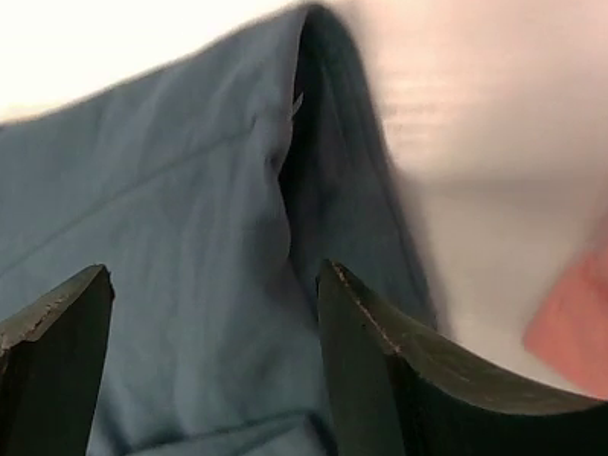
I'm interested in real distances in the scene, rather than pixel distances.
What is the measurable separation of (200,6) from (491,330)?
138 mm

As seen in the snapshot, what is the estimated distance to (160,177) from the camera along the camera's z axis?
200 millimetres

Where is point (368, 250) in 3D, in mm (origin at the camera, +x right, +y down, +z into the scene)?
(18, 7, 181)

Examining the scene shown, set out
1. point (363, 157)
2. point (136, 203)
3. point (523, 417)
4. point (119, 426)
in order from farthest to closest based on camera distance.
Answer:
point (119, 426) > point (136, 203) > point (363, 157) > point (523, 417)

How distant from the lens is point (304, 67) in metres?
0.18

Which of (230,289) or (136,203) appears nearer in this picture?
(230,289)

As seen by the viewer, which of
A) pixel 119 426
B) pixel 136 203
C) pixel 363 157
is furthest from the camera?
pixel 119 426

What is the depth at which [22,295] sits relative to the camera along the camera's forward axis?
9.63 inches

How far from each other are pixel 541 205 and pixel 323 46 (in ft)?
0.25

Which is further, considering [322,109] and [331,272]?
[322,109]

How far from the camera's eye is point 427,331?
0.338ft

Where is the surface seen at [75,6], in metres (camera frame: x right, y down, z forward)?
(-0.088, -0.085, 0.220)

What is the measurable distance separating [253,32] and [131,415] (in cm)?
15.5

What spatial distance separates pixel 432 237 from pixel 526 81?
0.05 metres

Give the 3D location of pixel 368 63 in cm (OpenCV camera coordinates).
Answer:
(1.9, -4.9, 18.0)

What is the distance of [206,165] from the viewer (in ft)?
0.62

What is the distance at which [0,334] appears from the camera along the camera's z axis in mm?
94

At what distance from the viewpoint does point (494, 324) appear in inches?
7.19

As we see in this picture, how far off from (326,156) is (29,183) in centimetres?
12.4

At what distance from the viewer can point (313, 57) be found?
0.591 feet

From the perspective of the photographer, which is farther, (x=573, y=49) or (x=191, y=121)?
(x=191, y=121)

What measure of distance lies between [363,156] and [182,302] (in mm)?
83

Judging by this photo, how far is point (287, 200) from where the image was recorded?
0.614 feet
